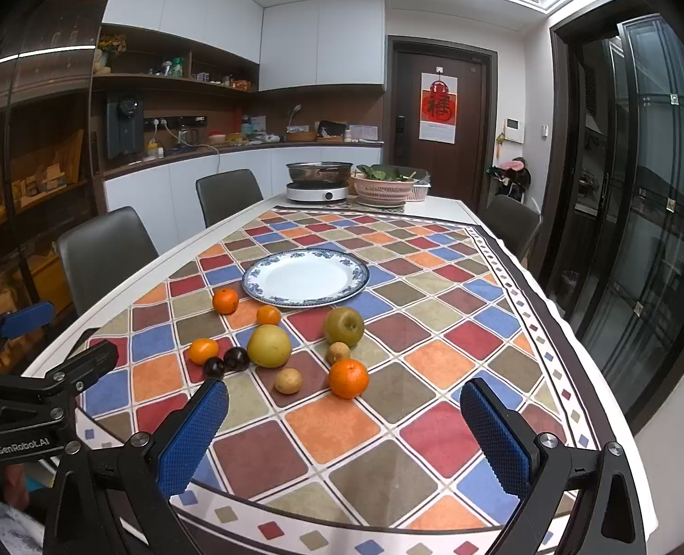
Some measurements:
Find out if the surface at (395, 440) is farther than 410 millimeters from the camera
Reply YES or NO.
NO

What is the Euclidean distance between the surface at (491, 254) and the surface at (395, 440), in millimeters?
567 millimeters

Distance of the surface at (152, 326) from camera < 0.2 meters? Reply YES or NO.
NO

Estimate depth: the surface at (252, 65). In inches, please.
67.7 inches

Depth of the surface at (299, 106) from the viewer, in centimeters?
210.0 centimeters

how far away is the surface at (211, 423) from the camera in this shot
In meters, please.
0.089 meters

